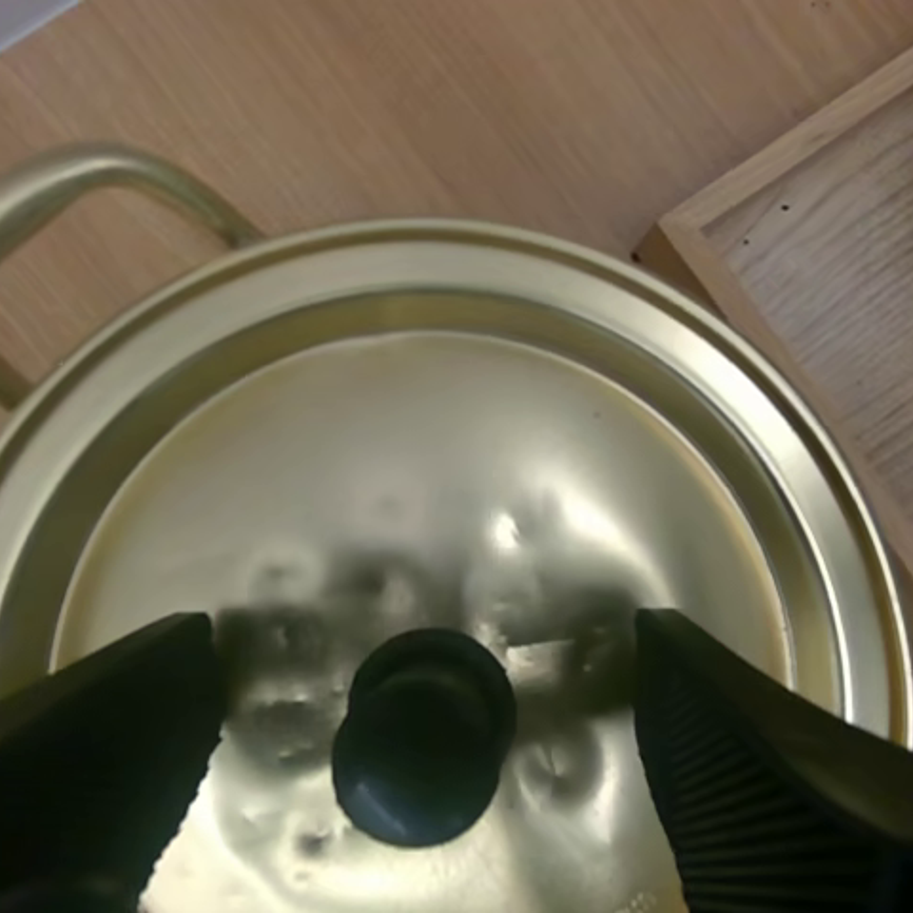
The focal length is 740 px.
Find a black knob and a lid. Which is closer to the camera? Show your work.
Black knob: pixel (427, 731), depth ≈ 10.1 cm
Lid: pixel (368, 432), depth ≈ 13.5 cm
Comparison: 10.1 < 13.5
Closer: black knob
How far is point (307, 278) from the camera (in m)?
0.130
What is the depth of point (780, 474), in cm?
13.4
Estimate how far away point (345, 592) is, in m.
0.129
